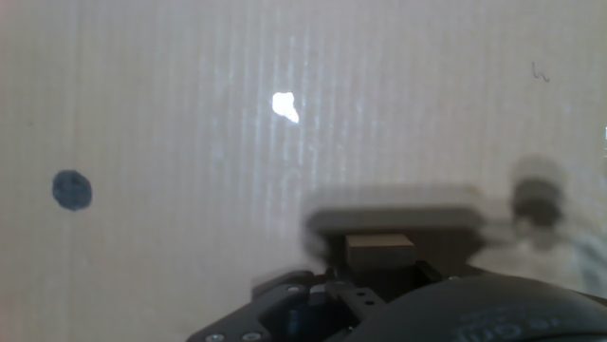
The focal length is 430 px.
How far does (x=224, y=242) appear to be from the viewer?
0.768ft

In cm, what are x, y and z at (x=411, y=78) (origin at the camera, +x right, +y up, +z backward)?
(5.5, 5.1, -23.1)

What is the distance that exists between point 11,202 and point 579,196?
30.6 cm

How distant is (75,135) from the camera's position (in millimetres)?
232

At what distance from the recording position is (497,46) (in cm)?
23.0

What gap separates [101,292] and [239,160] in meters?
0.10

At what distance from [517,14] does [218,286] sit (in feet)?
0.71

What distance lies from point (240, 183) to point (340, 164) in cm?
5.5

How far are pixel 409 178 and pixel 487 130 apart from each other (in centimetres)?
4.9

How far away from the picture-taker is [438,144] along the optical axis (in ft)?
0.76

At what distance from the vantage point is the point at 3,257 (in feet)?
0.77

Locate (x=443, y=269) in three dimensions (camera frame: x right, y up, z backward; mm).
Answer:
(73, -53, -235)

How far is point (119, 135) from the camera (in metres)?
0.23

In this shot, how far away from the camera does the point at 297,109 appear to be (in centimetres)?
23.2

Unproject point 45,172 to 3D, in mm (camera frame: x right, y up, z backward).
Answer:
(-142, 0, -232)

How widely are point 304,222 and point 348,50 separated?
9.6cm

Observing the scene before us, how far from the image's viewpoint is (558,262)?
0.768ft

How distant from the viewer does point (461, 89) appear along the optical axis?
0.757 ft
